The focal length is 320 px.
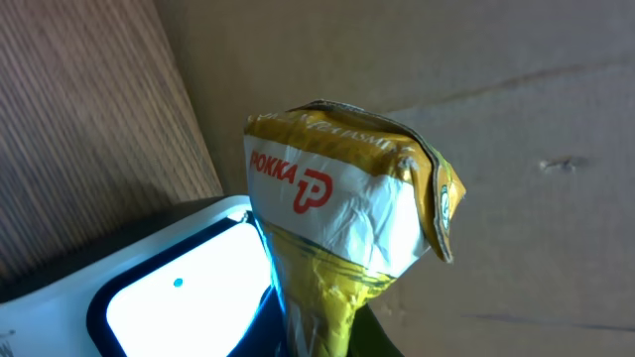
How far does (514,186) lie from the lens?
0.177 metres

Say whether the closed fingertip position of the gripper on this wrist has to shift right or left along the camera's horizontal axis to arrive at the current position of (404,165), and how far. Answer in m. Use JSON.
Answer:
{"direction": "right", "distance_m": 0.019}

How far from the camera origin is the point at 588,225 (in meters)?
0.166

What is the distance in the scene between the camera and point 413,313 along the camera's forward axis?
238 mm

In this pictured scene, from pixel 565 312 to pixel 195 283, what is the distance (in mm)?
207

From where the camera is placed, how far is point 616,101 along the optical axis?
14.6 centimetres

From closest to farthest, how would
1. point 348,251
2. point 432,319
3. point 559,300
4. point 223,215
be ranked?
point 348,251 < point 223,215 < point 559,300 < point 432,319

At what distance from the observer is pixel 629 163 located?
0.150 m

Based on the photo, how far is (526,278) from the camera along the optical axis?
0.190m

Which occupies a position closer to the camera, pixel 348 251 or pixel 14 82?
pixel 348 251

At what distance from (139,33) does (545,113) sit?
25.1 centimetres

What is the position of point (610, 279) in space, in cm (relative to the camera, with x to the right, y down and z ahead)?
(15.7, 5.4, 17.0)

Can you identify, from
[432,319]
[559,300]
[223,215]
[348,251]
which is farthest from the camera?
[432,319]

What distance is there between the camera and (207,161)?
0.821 feet

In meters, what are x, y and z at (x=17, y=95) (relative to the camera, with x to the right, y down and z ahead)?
(-0.148, -0.040, 0.159)

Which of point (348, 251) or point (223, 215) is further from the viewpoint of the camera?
point (223, 215)

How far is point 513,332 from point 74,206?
273mm

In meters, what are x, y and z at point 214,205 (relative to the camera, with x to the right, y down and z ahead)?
(-0.048, 0.014, 0.156)

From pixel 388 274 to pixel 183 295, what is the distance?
10.8cm

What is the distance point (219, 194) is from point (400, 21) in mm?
177

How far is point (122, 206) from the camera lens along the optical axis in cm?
19.3

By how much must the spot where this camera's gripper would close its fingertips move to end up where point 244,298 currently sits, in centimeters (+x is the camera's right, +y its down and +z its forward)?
(-3.5, 2.7, 6.7)

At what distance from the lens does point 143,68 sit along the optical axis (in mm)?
216

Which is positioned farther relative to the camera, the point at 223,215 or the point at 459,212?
the point at 459,212

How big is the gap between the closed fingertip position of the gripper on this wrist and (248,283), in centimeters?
7.8

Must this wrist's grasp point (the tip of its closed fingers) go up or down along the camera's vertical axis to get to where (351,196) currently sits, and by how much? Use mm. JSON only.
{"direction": "up", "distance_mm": 31}

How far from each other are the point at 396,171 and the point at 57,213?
181 millimetres
